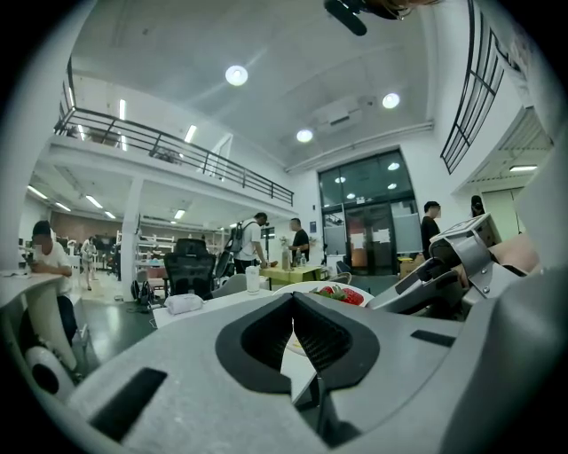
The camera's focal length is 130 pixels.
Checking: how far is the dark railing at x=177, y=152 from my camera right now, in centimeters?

Roughly 249.1 cm from the viewpoint.

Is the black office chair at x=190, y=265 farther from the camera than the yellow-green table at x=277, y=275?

No.

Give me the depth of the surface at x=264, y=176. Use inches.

196.8 in or so.

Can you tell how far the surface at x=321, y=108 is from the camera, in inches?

It's about 133.7 in away.

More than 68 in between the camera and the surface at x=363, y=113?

Yes.

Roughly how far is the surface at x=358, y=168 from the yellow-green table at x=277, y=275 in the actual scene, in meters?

roughly 5.245 m

